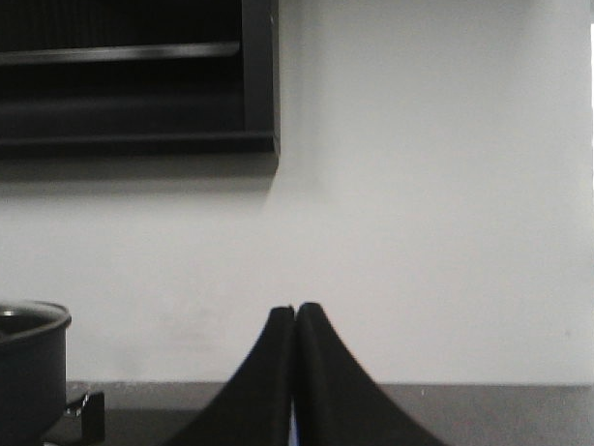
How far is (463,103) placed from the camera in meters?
0.626

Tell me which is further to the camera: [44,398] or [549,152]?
[549,152]

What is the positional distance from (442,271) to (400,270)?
54 mm

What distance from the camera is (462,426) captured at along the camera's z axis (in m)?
0.513

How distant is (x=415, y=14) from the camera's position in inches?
24.50

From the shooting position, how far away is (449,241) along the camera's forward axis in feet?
2.071

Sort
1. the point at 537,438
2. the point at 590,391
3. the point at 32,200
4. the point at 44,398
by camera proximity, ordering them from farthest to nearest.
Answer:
the point at 32,200, the point at 590,391, the point at 537,438, the point at 44,398

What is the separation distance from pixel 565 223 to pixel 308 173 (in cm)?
34.1

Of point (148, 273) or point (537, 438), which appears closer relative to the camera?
point (537, 438)

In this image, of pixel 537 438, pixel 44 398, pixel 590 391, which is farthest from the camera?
pixel 590 391

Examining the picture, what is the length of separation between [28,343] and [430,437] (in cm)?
36.0

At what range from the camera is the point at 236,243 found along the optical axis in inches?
25.08

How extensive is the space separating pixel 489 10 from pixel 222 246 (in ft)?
1.530

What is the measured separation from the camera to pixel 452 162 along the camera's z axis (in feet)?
2.063

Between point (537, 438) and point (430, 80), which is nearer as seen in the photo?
point (537, 438)

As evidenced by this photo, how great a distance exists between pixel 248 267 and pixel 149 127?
0.220m

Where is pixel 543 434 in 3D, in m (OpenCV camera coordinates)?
(0.249, 0.214, 0.494)

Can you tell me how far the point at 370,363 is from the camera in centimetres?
63.9

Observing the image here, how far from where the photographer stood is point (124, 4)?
1.941 ft

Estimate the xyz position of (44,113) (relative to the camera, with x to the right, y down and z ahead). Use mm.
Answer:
(-319, -138, 600)

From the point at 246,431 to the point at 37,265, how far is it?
667mm

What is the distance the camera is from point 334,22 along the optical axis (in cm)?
62.6

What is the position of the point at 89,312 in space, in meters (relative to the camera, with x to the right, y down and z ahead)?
(-0.277, 0.119, 0.643)
